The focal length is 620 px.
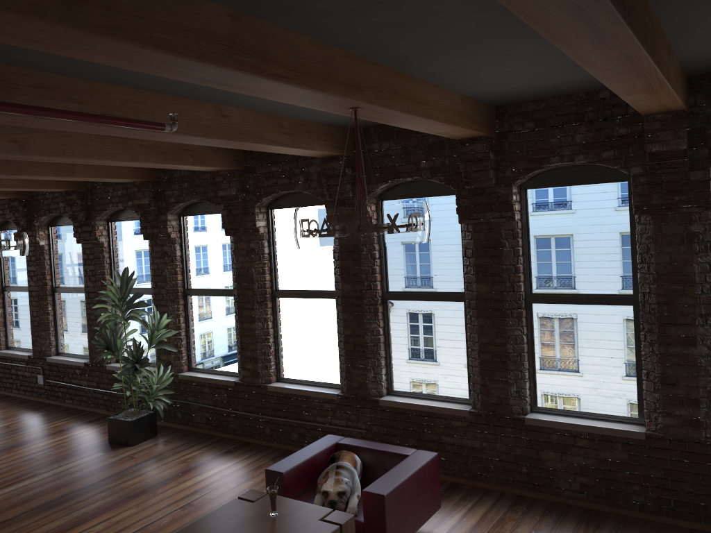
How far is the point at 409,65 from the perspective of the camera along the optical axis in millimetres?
3753

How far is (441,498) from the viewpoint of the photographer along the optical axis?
5.39 m

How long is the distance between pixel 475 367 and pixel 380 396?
112 cm

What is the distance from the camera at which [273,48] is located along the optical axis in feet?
9.34

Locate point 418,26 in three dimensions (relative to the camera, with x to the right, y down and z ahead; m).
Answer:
(0.31, -1.04, 3.00)

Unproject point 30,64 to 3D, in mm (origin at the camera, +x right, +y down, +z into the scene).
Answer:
(-1736, -927, 3290)

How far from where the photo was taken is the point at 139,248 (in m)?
8.33

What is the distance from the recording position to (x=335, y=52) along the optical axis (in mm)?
3278

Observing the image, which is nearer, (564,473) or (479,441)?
(564,473)

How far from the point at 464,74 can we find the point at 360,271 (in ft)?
8.64

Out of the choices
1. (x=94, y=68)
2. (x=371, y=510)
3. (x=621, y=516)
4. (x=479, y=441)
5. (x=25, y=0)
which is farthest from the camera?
(x=479, y=441)

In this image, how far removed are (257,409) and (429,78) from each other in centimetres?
451

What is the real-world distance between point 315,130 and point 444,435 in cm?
308

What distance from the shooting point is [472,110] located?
4.87 metres

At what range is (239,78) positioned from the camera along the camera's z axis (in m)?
2.75

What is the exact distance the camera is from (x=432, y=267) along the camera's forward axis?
5962 mm

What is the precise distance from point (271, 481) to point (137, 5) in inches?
145

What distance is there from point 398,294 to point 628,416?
230 centimetres

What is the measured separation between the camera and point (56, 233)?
30.7 feet

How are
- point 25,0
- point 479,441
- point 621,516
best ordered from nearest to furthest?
point 25,0 < point 621,516 < point 479,441

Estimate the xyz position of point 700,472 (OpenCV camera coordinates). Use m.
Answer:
(2.60, 1.77, 4.62)

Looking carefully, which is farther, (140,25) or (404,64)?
(404,64)

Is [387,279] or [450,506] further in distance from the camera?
[387,279]
